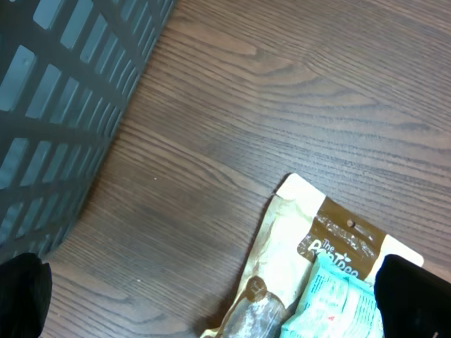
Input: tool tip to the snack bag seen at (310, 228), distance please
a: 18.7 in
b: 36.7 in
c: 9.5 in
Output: c
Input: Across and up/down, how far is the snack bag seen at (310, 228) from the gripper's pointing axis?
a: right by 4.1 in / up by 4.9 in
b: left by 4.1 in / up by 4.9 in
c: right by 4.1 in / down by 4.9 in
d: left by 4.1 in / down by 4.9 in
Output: c
